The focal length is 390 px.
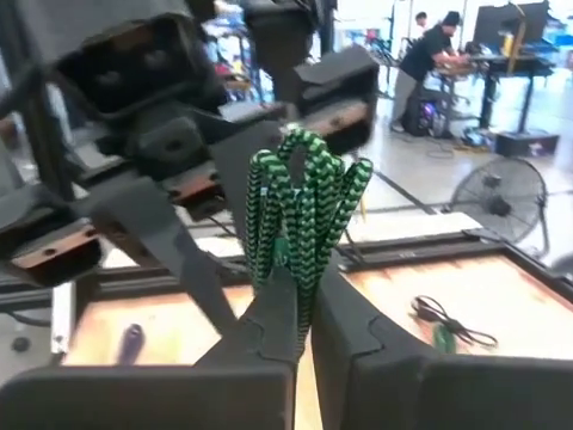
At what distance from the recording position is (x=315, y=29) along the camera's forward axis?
469mm

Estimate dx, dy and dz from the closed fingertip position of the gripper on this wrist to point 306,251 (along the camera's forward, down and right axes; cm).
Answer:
(-1.4, -1.0, 0.1)

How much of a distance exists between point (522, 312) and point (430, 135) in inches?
195.88

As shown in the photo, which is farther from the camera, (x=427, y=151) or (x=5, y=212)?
(x=427, y=151)

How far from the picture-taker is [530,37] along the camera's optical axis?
4.20m

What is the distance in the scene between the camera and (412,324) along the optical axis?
1.821ft

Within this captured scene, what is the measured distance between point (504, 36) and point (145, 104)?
5.10 meters

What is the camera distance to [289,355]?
0.199ft

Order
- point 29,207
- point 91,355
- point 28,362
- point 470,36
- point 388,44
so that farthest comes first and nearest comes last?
point 388,44
point 470,36
point 28,362
point 91,355
point 29,207

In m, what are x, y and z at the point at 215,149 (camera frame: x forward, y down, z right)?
(0.156, -0.026, -0.029)

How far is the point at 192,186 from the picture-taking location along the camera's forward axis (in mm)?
177

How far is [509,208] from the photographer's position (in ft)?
7.69

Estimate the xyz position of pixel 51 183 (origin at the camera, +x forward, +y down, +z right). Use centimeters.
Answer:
(51.7, -4.4, -32.8)

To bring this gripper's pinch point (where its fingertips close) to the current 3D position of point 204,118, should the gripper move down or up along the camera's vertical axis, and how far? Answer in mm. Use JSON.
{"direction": "up", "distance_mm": 61}

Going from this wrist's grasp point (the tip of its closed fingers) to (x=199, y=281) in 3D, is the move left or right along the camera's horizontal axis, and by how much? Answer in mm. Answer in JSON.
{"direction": "left", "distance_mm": 37}

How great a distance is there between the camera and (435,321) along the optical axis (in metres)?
0.55

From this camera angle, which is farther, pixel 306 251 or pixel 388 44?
pixel 388 44

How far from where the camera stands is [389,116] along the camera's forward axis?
5.22 metres

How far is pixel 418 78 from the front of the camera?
4.78 meters

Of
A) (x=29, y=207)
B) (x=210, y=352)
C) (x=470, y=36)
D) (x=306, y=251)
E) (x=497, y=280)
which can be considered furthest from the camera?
(x=470, y=36)

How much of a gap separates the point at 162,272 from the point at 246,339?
63.3cm

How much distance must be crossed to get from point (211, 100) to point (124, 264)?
1.972 ft

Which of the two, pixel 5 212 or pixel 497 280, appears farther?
pixel 497 280

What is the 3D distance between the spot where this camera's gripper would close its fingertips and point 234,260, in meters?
0.57

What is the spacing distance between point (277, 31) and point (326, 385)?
0.47 m

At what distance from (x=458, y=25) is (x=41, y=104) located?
194.28 inches

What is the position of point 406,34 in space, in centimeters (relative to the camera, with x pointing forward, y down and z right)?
(472.5, -216.6, 142.8)
